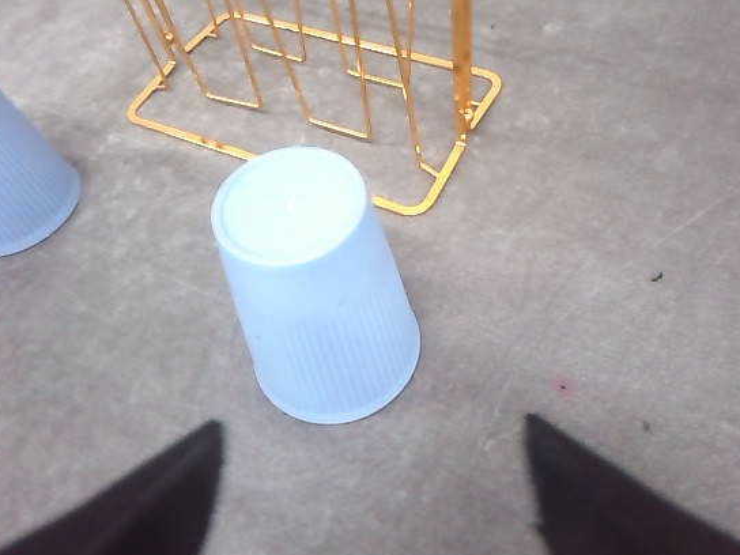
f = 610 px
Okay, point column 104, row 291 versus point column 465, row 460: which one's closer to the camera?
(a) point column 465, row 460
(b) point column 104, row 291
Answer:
a
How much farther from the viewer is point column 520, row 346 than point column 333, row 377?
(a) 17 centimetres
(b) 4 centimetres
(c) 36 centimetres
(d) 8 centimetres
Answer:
b
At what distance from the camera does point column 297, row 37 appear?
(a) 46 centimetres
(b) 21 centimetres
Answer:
a
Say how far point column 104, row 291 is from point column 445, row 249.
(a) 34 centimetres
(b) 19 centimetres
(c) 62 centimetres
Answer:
b
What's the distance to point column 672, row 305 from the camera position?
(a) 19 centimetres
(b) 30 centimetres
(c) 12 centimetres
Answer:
b
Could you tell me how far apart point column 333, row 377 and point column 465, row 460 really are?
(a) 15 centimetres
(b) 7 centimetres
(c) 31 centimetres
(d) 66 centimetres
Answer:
b
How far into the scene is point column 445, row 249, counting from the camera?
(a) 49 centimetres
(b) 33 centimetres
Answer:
b
